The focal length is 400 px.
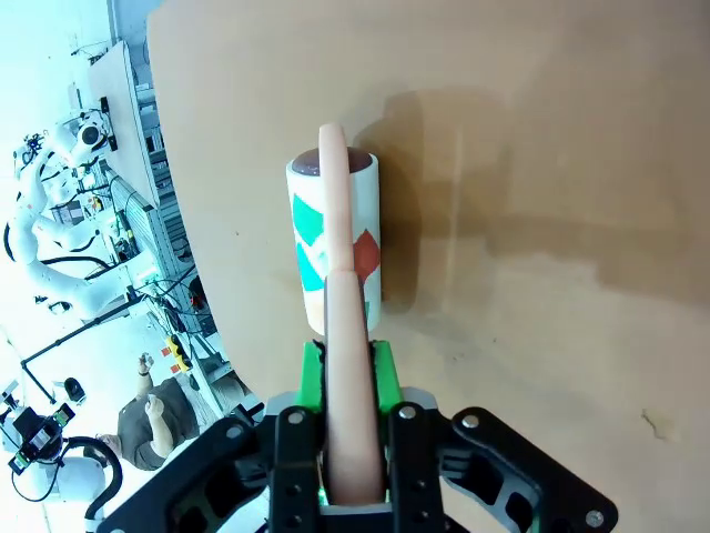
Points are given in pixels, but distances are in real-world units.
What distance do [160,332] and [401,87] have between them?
232.5cm

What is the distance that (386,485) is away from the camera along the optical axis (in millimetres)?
100

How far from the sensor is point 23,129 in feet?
10.609

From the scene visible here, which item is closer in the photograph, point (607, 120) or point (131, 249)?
point (607, 120)

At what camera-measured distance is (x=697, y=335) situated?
0.112 metres

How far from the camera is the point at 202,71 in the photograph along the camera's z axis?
30.8 centimetres

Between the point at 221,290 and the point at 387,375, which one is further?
the point at 221,290

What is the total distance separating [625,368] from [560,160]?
92 mm

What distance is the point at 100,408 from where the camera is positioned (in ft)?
9.933

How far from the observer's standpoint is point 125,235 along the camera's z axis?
75.85 inches

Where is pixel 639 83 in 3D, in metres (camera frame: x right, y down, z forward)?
(0.092, -0.062, 0.097)

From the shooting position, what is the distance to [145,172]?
4.026 ft

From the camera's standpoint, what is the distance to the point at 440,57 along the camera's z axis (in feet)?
0.490

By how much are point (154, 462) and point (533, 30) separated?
8.747ft

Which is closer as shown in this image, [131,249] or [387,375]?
[387,375]

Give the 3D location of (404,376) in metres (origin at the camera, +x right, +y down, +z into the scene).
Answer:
(0.034, 0.072, 0.274)

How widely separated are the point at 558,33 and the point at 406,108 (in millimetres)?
81
